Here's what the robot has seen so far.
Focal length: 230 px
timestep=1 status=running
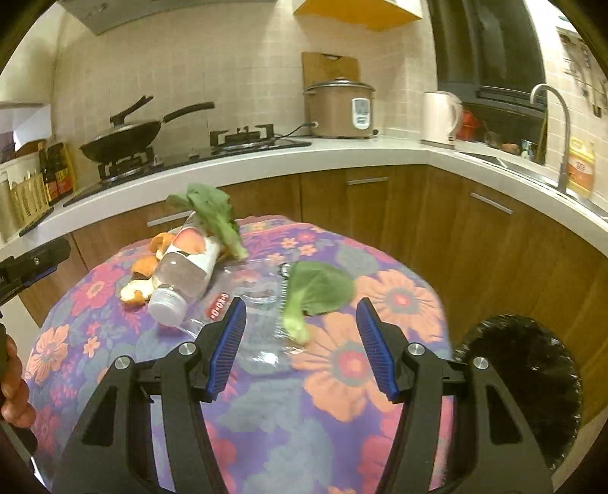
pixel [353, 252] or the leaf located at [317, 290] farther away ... pixel [353, 252]
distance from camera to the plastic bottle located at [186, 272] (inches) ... 9
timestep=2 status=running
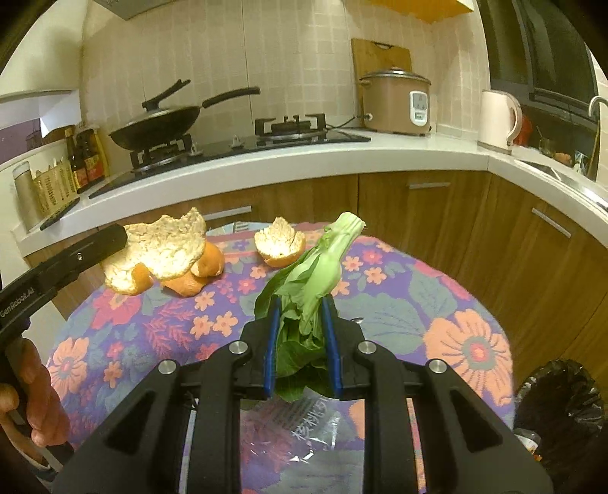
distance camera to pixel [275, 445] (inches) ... 5
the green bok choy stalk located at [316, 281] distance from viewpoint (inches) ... 5
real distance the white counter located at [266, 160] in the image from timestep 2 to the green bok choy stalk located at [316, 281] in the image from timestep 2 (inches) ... 13
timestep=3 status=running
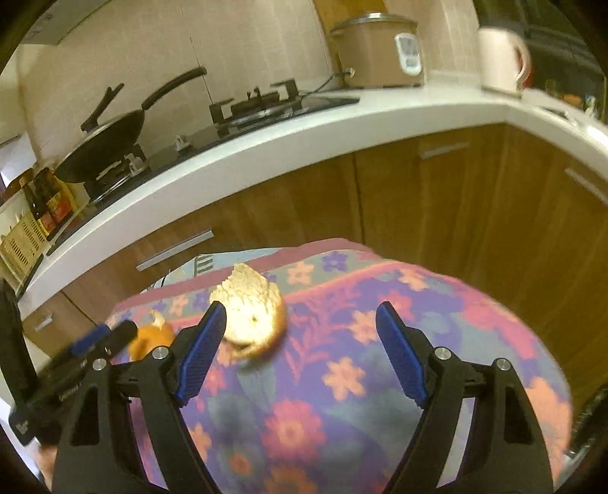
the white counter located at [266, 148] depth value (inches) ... 11
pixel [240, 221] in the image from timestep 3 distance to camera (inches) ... 13
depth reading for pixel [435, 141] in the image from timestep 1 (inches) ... 30
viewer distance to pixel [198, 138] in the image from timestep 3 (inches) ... 16
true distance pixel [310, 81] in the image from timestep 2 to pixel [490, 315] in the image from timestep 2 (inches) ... 40
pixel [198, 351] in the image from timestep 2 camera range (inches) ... 8
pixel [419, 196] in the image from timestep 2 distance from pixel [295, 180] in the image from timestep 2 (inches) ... 13
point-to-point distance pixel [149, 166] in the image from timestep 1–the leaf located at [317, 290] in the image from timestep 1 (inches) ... 25
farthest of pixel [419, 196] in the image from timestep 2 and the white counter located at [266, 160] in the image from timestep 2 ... pixel [419, 196] in the image from timestep 2
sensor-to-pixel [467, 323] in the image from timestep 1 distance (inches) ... 25
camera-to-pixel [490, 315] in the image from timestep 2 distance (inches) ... 8
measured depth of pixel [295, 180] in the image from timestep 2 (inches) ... 18
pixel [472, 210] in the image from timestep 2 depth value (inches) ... 24
